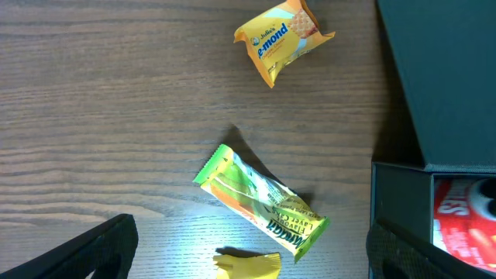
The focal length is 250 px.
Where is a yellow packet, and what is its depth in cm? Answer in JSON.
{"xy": [260, 266], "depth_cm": 23.7}
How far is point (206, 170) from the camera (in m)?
0.233
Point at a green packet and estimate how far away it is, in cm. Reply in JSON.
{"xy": [252, 194], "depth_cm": 22.5}
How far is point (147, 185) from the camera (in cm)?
25.1
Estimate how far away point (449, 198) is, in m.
0.191
